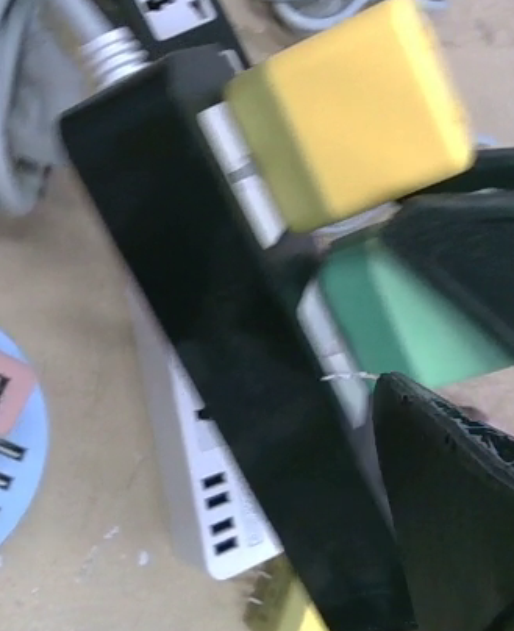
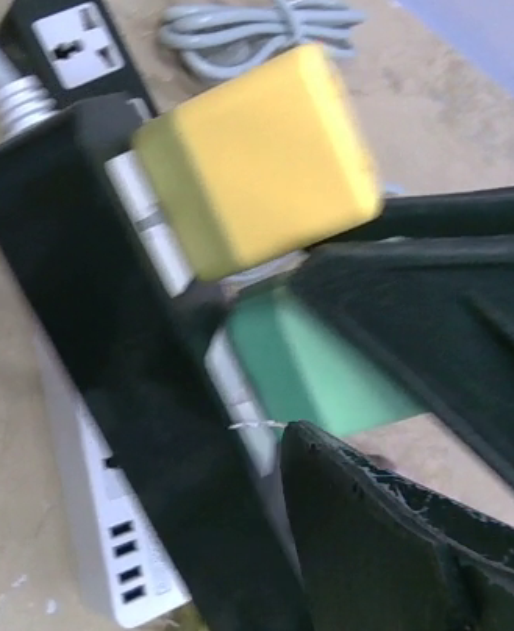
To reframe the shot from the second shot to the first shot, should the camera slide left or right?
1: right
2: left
2
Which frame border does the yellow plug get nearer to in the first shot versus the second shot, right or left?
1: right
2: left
1
